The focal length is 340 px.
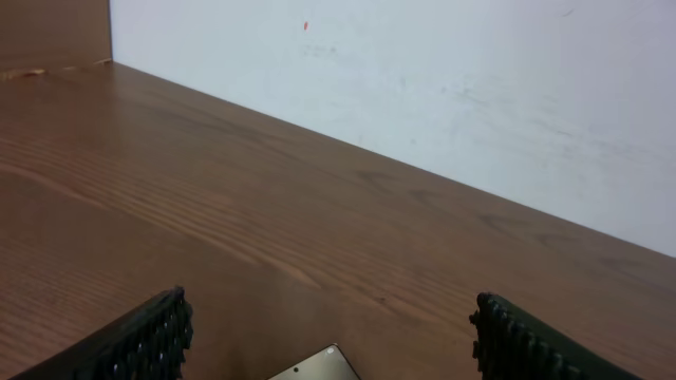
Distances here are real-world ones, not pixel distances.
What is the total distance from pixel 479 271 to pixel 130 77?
2.123ft

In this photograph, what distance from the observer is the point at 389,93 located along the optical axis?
0.577 metres

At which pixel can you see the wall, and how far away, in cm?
(445, 95), 56.1 cm

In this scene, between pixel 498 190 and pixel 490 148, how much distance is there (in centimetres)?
8.3

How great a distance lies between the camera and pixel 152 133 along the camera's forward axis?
46.8 cm

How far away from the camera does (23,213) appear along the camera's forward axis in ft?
0.977

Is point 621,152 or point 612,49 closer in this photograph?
point 612,49

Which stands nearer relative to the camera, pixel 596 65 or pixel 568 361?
pixel 568 361

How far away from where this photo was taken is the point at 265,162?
0.486 meters

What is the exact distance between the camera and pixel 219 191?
0.401 m

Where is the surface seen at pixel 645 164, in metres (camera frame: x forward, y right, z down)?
(0.549, 0.494, -0.043)

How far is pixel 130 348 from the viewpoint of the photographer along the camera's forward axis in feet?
0.231

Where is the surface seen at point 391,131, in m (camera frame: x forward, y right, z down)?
(0.607, 0.089, -0.105)

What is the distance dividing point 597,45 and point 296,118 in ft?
1.573

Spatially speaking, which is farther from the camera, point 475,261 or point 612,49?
point 612,49

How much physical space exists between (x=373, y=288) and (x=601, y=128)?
0.472m

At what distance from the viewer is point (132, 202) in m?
0.346

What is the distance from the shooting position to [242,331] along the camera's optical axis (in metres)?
0.263
